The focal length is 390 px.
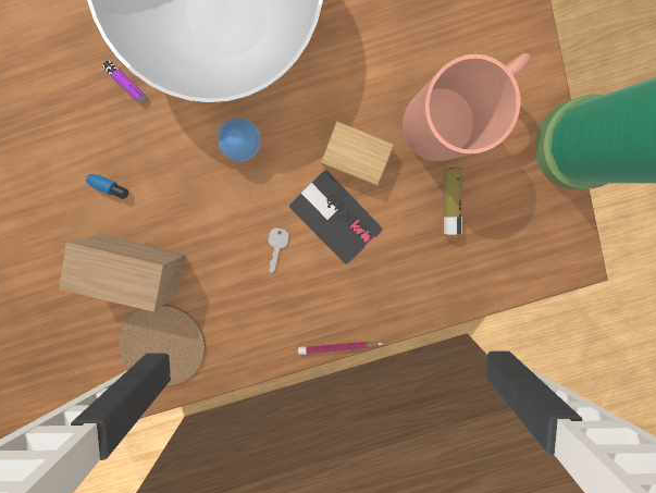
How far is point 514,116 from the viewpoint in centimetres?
29.0

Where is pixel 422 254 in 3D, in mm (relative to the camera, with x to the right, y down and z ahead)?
(100, 8, 402)

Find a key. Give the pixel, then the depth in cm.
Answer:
[277,244], 39.9 cm

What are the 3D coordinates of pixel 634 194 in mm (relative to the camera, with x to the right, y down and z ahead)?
(886, -151, 1090)

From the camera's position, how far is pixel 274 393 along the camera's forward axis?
1.170m

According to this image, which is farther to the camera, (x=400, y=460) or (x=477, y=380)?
(x=477, y=380)

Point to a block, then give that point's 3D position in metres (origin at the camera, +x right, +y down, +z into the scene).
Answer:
(357,153), at (0.028, -0.088, 0.365)

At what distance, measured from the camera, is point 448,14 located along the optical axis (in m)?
0.366

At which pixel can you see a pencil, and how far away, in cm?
[336, 347], 41.1 cm

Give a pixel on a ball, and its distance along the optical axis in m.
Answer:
(238,138), 0.347 m

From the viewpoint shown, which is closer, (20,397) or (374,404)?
(20,397)

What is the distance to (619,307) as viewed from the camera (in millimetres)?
1143

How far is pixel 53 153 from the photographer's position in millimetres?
389

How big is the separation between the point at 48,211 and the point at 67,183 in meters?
0.036

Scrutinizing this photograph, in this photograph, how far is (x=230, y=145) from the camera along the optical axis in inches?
13.76

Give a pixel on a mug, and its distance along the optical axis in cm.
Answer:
(465, 108), 37.5 cm

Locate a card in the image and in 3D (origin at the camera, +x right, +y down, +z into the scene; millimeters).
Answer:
(335, 217), at (8, -30, 396)

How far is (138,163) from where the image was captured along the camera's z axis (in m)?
0.390

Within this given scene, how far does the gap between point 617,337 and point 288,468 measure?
3.410 feet

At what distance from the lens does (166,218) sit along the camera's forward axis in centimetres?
39.9

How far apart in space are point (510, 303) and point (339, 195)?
0.217 metres

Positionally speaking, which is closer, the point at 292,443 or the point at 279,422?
the point at 292,443

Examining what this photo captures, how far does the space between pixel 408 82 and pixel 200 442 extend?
1036 mm
